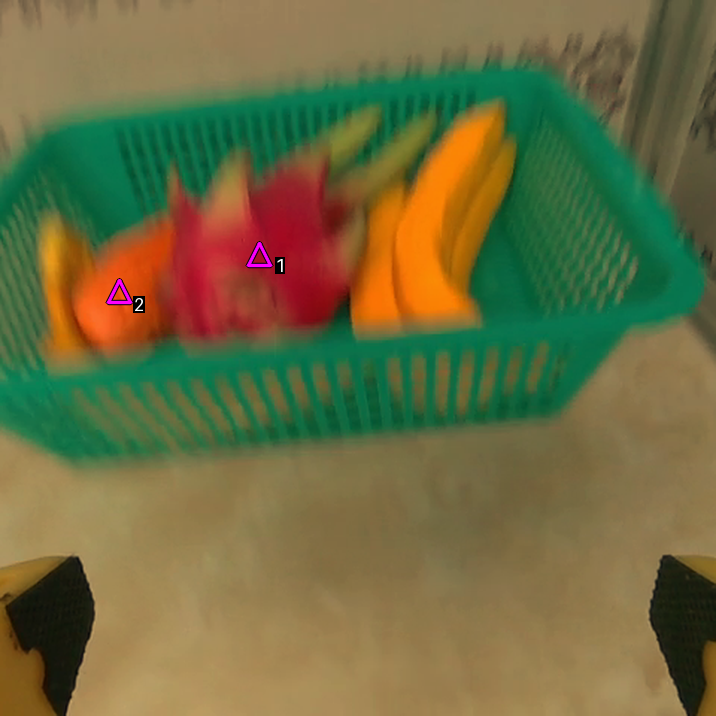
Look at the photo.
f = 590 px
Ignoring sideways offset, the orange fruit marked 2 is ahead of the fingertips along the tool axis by 10 inches.
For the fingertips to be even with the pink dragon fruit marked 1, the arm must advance 8 inches.
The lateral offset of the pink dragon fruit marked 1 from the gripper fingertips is 2 inches to the left.
